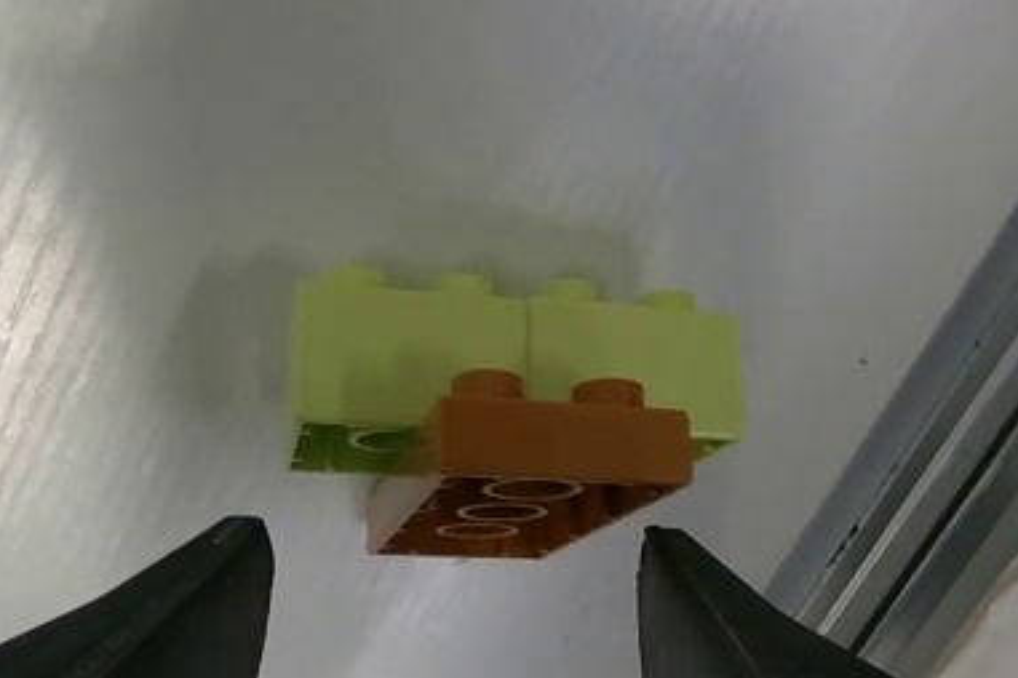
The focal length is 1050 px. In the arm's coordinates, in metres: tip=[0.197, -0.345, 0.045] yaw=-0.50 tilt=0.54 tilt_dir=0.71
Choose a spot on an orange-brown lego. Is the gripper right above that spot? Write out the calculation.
Orange-brown lego: at (511, 476)
Spot straight below the gripper: (436, 534)
Error right in the picture ≈ 0.005 m
Error up in the picture ≈ 0.020 m
Picture right, in the arm's axes = (cos(yaw), sin(yaw)) = (cos(-0.50), sin(-0.50)) = (0.878, -0.479)
Picture up, in the arm's axes = (-sin(yaw), cos(yaw)) = (0.479, 0.878)
Move = error right · picture right + error up · picture up = 0.005 · (0.878, -0.479) + 0.020 · (0.479, 0.878) = (0.014, 0.015) m
New position = tip + move = (0.197, -0.345) + (0.014, 0.015) = (0.211, -0.330) m
Distance to move = √(0.014² + 0.015²) = 0.021 m
Lined up (within 0.02 m)? 0.021 ≥ 0.02, so no
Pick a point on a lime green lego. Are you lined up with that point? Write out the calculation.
Lime green lego: at (658, 340)
Spot straight below the gripper: (436, 534)
Error right in the picture ≈ 0.032 m
Error up in the picture ≈ 0.028 m
Picture right, in the arm's axes = (cos(yaw), sin(yaw)) = (cos(-0.50), sin(-0.50)) = (0.878, -0.479)
Picture up, in the arm's axes = (-sin(yaw), cos(yaw)) = (0.479, 0.878)
Move = error right · picture right + error up · picture up = 0.032 · (0.878, -0.479) + 0.028 · (0.479, 0.878) = (0.042, 0.009) m
New position = tip + move = (0.197, -0.345) + (0.042, 0.009) = (0.239, -0.336) m
Distance to move = √(0.042² + 0.009²) = 0.043 m
Lined up (within 0.02 m)? 0.043 ≥ 0.02, so no
